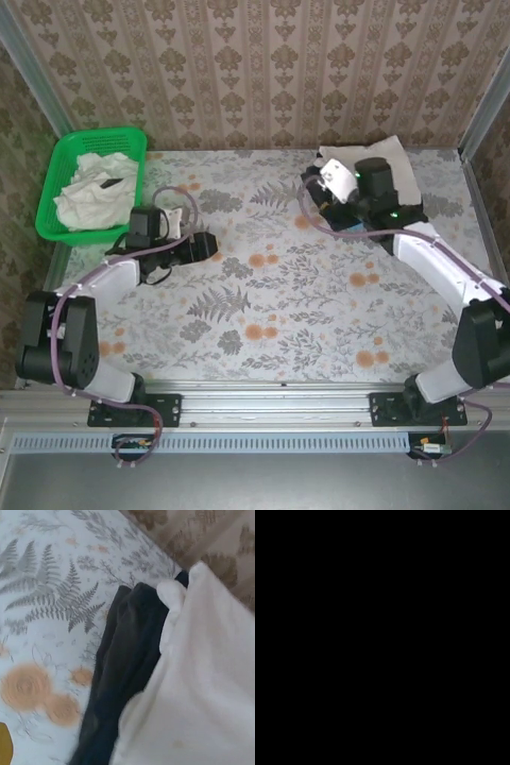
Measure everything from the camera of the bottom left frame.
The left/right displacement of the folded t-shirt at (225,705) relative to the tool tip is 6.4cm to the right.
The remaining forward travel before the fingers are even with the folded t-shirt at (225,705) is 13.1cm.
